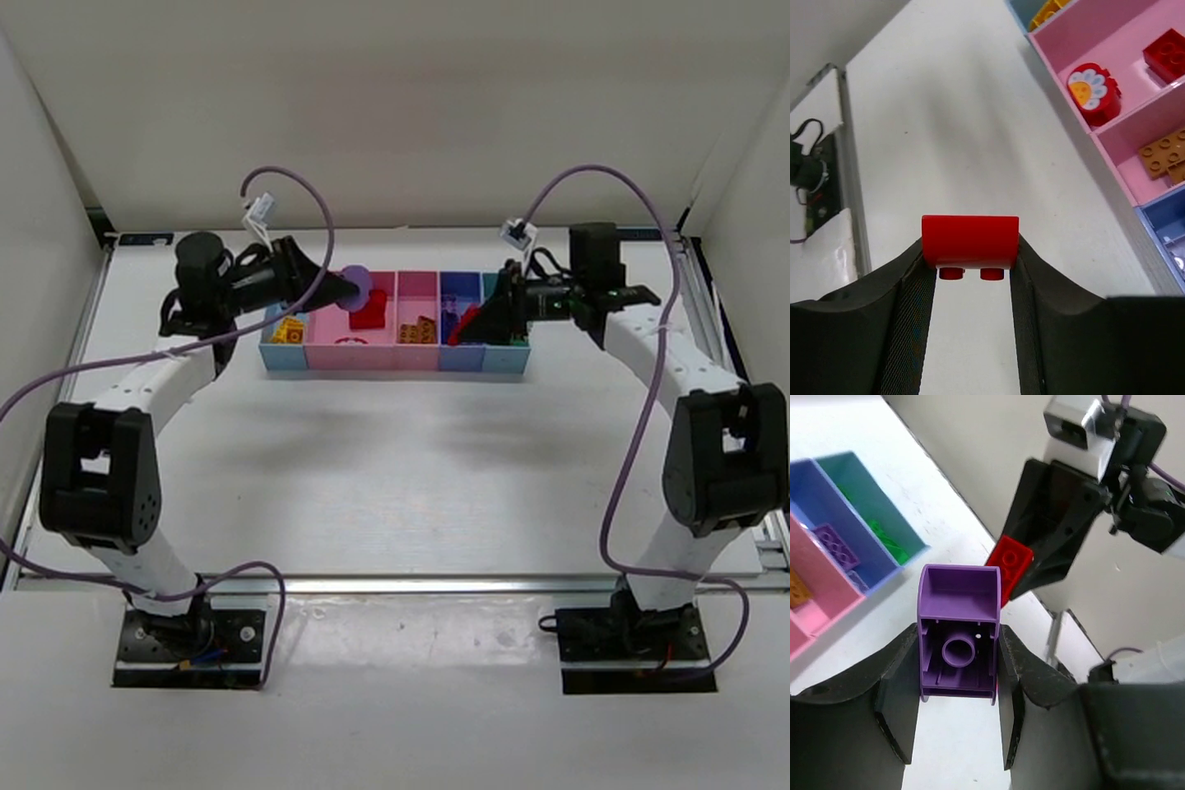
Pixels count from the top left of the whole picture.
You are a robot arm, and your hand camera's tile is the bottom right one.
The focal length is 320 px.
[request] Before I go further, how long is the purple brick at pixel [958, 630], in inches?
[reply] 2.2 in
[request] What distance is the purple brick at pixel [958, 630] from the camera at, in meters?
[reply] 0.133 m
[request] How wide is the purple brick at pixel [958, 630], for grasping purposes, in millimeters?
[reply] 32 mm
